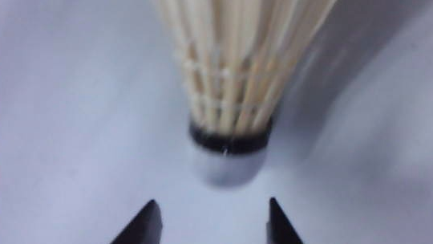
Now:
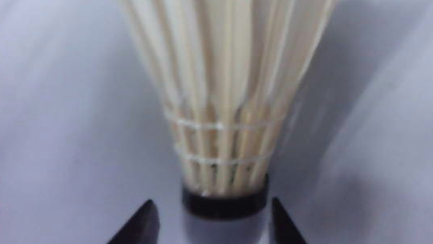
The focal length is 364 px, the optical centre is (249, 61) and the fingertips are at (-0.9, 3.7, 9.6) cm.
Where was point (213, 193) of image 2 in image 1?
[216, 131]
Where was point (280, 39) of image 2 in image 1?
out of view
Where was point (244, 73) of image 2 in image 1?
[253, 26]
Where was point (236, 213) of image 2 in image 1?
[238, 150]
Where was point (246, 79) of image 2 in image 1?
[254, 32]
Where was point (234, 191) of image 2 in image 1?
[237, 131]
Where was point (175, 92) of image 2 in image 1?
[182, 35]
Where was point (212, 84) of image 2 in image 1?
[220, 32]
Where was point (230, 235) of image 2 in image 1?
[231, 168]
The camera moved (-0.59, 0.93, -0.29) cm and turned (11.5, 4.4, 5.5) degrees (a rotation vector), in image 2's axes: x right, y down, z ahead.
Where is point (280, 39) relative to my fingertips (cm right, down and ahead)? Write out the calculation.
Same point in image 1: out of view, so can't triangulate
Depth by eye ≈ 8.8 cm
Right of the camera = (x - centre x) × depth / focal length = (280 - 249) × 8.8 / 364 = 0.7 cm
Down from the camera = (y - centre y) × depth / focal length = (39 - 61) × 8.8 / 364 = -0.5 cm
Offset = (right, down, depth) - fingertips = (0.7, -0.5, 8.8) - (-0.9, 3.7, 9.6) = (1.6, -4.2, -0.8) cm
Between the fingers? no
